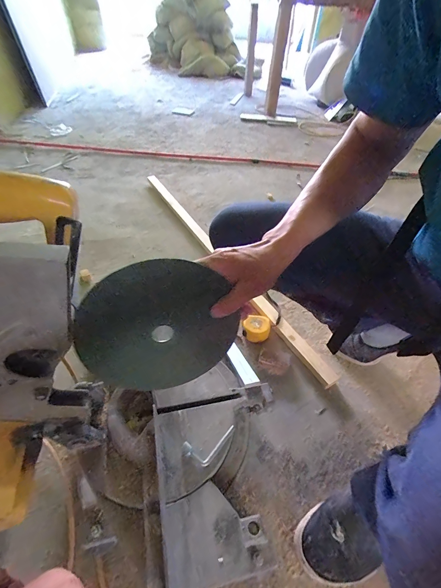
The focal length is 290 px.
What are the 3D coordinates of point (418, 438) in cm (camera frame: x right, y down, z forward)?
(14.7, 10.7, 21.5)

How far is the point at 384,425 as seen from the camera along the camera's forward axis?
1.972 ft

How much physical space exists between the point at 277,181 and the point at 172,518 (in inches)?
56.08

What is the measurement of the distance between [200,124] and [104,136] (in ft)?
2.079

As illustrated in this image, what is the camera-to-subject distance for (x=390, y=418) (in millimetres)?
612

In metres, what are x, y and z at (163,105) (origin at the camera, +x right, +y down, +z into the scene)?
(-0.459, -1.525, 2.339)

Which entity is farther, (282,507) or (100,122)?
(100,122)

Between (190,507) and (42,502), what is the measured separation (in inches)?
10.37

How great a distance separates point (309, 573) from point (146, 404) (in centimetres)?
35.7

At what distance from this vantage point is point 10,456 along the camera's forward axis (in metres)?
0.355

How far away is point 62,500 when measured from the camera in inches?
19.02

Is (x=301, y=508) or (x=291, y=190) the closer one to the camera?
(x=301, y=508)

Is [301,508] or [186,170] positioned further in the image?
[186,170]

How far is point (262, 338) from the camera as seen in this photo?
722 millimetres

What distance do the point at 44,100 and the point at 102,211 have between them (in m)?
1.727

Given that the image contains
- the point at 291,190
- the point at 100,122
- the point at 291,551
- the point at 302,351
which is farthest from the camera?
the point at 100,122

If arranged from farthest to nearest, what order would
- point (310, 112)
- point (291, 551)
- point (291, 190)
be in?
point (310, 112) → point (291, 190) → point (291, 551)

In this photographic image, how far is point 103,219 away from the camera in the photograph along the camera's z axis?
1087 mm

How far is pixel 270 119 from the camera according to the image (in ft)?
6.668

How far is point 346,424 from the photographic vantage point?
60.3 centimetres

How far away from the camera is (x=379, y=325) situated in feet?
1.877

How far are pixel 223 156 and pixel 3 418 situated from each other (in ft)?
5.130

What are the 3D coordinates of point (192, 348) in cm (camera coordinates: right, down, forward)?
(-3.7, 7.3, 38.2)
